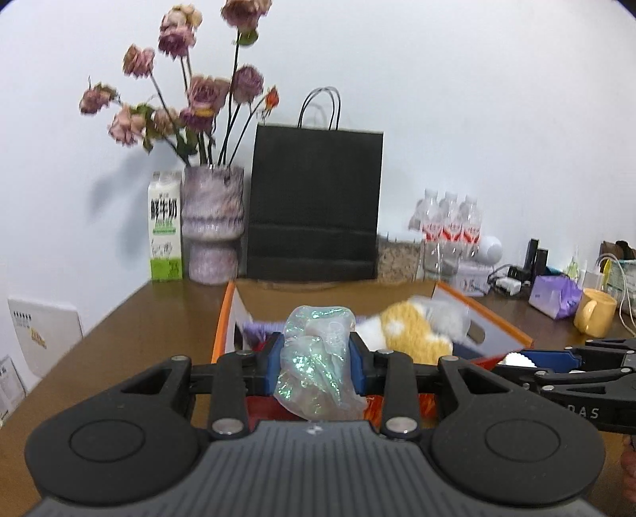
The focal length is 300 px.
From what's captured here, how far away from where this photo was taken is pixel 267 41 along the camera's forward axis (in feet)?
1.814

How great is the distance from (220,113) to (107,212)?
0.388m

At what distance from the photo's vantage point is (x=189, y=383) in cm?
8.7

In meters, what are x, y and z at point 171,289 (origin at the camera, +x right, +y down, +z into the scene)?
(-0.287, 0.046, 0.542)

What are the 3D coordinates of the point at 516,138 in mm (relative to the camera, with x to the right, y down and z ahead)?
(581, -370, 658)

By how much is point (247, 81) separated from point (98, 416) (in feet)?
1.688

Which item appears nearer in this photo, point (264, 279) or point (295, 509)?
point (295, 509)

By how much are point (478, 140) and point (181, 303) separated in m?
0.800

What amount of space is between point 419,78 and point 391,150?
219mm

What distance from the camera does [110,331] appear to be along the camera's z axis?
0.359 metres

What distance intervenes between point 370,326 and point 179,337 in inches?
10.26

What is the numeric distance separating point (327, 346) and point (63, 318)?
98.8 centimetres

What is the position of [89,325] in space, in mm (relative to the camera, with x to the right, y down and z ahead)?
(-694, 179, 702)

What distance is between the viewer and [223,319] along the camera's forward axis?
0.282 m

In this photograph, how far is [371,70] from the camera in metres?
0.592

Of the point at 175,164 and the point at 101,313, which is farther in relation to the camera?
the point at 101,313

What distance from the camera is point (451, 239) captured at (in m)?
0.664

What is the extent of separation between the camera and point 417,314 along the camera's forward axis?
0.979 feet

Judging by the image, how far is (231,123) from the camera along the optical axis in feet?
1.580

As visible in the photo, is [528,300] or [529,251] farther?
[529,251]

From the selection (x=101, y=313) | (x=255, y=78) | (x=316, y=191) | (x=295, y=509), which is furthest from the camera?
(x=101, y=313)

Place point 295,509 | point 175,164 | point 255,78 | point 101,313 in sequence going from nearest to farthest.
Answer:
point 295,509 < point 255,78 < point 175,164 < point 101,313

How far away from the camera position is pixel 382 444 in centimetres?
5.3
